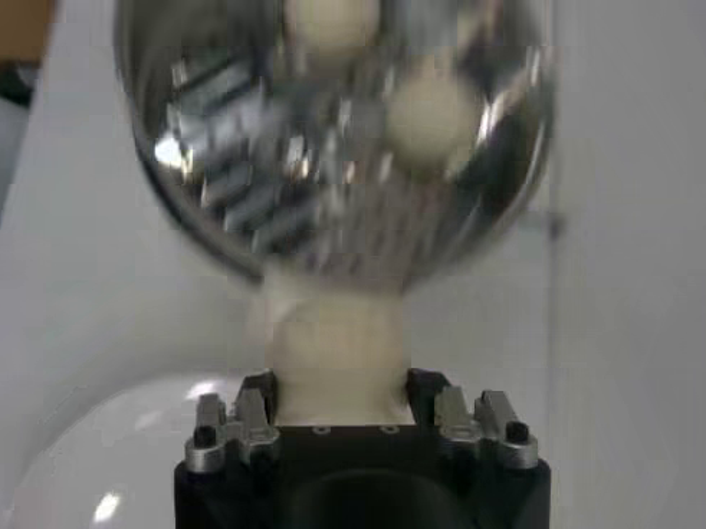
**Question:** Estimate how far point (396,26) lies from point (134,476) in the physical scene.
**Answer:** 457 millimetres.

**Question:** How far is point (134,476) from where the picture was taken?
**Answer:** 410 millimetres.

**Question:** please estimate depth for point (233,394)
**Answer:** 430 millimetres.

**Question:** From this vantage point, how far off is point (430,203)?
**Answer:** 382 millimetres.

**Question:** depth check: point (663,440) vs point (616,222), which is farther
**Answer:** Point (616,222).

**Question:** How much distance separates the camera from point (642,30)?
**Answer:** 536 millimetres.

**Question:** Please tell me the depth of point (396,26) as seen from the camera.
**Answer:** 406 millimetres.

